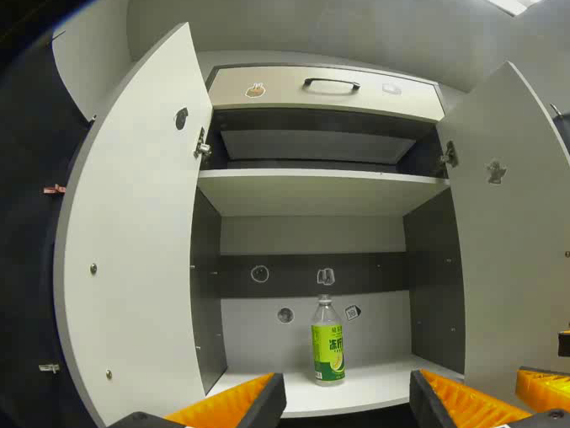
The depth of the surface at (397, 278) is 64 cm.
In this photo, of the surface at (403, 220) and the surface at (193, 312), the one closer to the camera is the surface at (193, 312).
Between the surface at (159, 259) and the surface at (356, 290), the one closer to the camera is the surface at (159, 259).
